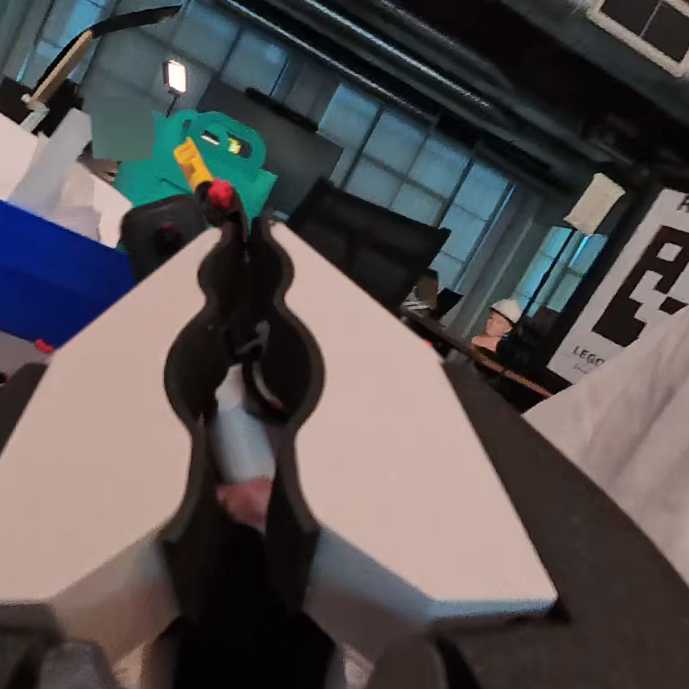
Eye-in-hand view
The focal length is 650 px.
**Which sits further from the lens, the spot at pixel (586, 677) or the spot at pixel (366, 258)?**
Looks like the spot at pixel (366, 258).

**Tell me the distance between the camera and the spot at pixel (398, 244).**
That's 57.2 inches.

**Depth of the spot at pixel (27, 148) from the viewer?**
I'd say 23.7 inches.

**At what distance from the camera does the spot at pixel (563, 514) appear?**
Roughly 3.1 inches.

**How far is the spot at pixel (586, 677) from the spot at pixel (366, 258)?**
Roughly 56.3 inches.

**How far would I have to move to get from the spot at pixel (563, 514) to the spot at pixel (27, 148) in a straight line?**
Looks like 26.2 inches.

